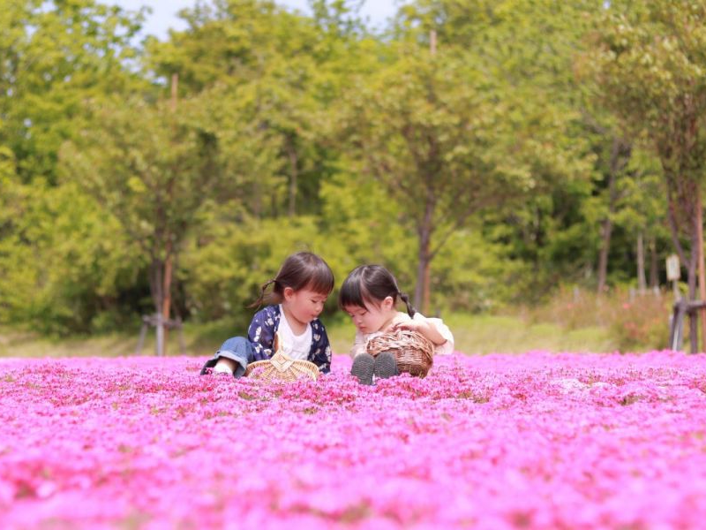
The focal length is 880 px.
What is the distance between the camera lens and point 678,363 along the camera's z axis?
1197 cm

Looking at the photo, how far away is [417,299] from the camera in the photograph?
2421 cm

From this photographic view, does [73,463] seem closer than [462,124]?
Yes

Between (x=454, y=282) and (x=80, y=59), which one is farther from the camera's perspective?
(x=80, y=59)

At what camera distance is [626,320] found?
68.4 ft

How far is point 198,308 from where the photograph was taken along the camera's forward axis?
32689 millimetres

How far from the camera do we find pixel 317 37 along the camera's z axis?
39.0 metres

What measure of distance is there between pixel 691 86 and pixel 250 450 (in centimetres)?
1448

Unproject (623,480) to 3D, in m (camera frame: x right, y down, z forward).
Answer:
(1.21, 0.96, 3.96)

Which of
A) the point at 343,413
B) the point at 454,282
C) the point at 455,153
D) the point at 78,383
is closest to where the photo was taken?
the point at 343,413

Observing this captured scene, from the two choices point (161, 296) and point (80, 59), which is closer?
point (161, 296)

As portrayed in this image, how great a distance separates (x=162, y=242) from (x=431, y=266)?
920 cm

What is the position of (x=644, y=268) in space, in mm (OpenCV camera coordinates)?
(12733, 173, 38767)

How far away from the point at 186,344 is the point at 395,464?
25342mm

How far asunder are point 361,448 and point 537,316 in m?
21.4

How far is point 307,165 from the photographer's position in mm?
36763

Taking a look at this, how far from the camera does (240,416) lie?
634 cm

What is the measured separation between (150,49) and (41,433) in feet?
118

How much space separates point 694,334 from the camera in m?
16.7

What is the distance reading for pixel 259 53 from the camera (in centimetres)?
3693

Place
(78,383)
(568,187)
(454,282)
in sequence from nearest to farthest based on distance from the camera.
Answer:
(78,383), (454,282), (568,187)

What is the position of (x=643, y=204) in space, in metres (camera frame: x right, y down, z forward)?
(10.85, -2.26, 33.12)

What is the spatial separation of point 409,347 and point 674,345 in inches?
388
